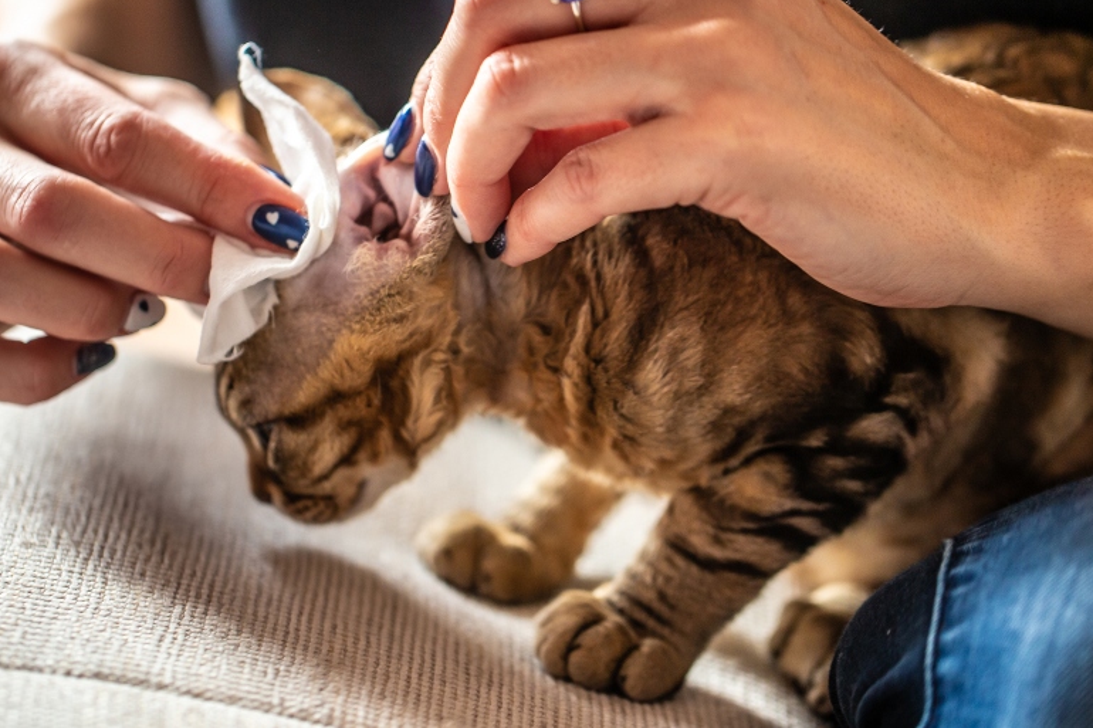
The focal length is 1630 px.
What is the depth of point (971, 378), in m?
0.436
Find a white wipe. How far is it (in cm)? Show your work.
Pixel: (266, 267)
Edges: (232, 358), (297, 102)
Size in the image = sqrt((297 - 232)**2 + (358 - 102)**2) = 264 px
Physical size ~ 6.5 cm
Depth = focal length * physical size / size in the image = 1630 * 6.5 / 264 = 40.1 cm
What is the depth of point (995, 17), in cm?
49.3
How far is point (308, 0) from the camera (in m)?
0.572
